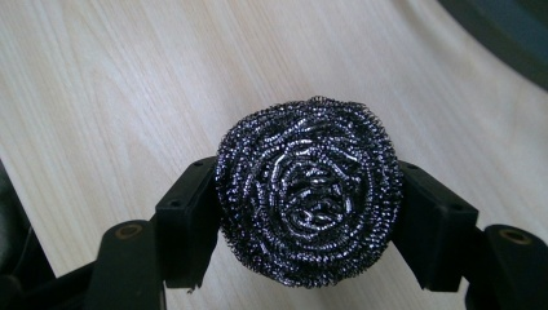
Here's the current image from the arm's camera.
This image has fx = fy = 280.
Would the coiled steel-wool scouring ball near [309, 173] go between two walls 0.8 inches apart?
No
